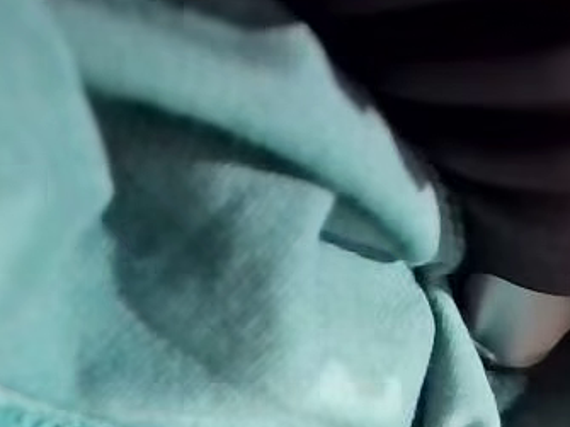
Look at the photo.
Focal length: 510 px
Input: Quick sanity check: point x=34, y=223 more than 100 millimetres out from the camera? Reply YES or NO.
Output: NO
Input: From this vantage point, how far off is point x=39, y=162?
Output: 69 millimetres
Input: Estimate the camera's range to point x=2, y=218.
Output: 66 millimetres
